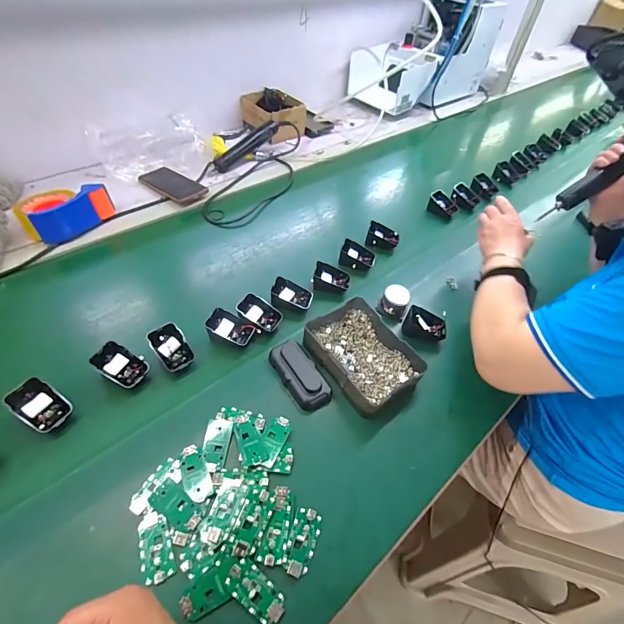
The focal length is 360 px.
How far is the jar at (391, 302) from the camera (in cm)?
62.2
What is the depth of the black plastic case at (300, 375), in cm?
52.2
